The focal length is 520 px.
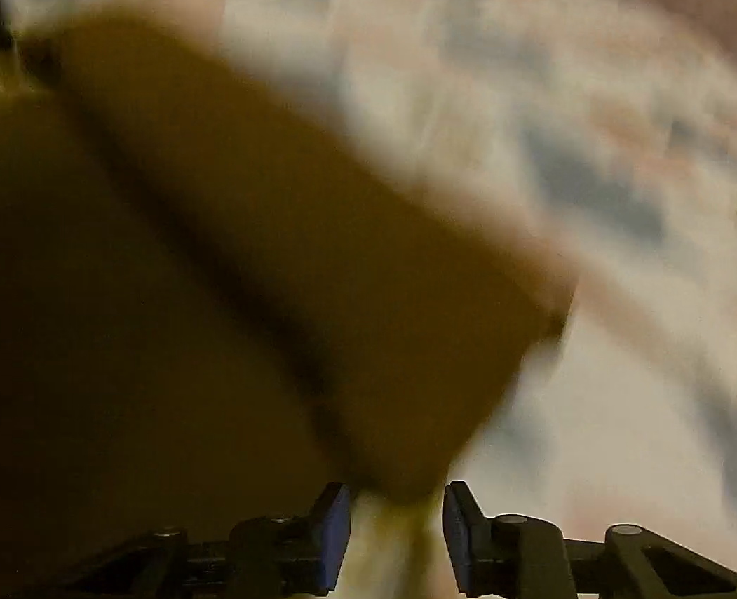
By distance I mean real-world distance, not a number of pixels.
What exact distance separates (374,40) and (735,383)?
0.427 meters

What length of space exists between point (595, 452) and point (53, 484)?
0.222 metres

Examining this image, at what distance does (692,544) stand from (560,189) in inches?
10.27

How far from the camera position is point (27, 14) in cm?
38.8

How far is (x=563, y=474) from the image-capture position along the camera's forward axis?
0.198m

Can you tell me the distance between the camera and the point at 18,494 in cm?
14.6

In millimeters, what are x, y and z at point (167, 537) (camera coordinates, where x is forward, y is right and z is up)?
(82, -37, -41)

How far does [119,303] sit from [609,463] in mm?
227

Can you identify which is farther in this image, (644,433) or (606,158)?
(606,158)

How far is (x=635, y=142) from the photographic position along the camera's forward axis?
454mm

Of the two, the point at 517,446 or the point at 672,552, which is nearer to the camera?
the point at 672,552

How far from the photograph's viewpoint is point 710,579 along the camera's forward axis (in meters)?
0.059

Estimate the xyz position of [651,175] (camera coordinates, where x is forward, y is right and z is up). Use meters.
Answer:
(0.421, 0.255, 0.122)

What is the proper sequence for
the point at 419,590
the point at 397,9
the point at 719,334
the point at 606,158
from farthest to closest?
the point at 397,9 → the point at 606,158 → the point at 719,334 → the point at 419,590

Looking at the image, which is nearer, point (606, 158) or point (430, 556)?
point (430, 556)

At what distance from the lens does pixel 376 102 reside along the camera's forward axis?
0.379 m

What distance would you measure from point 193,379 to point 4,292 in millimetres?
106

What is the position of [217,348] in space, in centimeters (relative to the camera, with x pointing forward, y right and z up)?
(20.1, -6.0, -1.8)

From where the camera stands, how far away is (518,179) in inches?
14.07

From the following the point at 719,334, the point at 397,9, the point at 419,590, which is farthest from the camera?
the point at 397,9

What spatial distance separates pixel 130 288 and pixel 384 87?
0.896 ft

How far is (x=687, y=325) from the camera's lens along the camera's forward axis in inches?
11.81

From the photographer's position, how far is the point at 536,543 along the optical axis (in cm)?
8.2
